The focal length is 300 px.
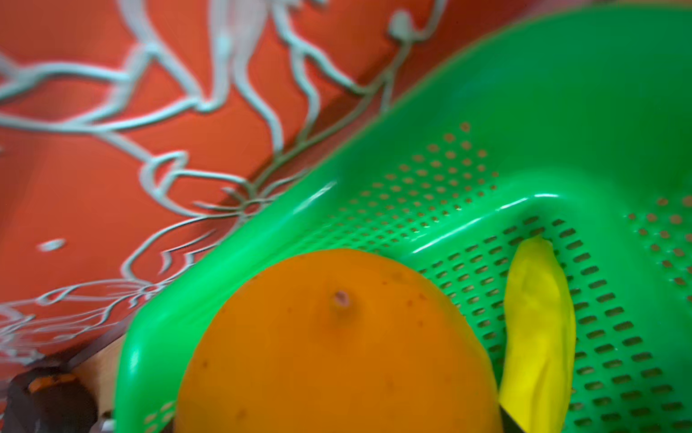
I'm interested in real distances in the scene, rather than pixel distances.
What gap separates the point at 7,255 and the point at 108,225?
87mm

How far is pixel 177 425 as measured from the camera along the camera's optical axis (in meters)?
0.061

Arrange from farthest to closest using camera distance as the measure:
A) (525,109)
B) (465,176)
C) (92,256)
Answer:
(92,256) > (465,176) > (525,109)

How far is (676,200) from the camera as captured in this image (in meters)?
0.112

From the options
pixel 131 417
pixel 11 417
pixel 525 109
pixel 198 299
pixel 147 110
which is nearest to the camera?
pixel 525 109

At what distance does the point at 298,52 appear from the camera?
0.177 metres

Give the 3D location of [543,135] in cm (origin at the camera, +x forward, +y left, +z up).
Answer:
(13.0, -8.4, 3.2)

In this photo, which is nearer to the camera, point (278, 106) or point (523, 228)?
point (523, 228)

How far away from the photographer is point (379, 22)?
6.91 inches

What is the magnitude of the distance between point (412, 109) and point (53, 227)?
30.1 cm

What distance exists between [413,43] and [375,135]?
0.343 ft

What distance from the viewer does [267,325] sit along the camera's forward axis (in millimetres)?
62

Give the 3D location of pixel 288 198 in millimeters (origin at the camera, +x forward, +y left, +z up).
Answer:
(149, 29, 8)

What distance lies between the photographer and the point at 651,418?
0.136m

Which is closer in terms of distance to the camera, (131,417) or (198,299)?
(198,299)

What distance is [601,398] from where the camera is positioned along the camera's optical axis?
14.7cm

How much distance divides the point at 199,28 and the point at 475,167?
15.0 cm

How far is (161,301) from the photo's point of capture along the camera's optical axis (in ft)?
0.693

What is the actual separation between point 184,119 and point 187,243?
0.620 feet

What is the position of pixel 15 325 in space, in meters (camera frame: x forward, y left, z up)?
(0.392, 0.436, -0.135)

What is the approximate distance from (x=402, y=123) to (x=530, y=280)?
0.095 meters

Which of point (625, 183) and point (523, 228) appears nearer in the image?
point (625, 183)

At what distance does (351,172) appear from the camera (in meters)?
0.136
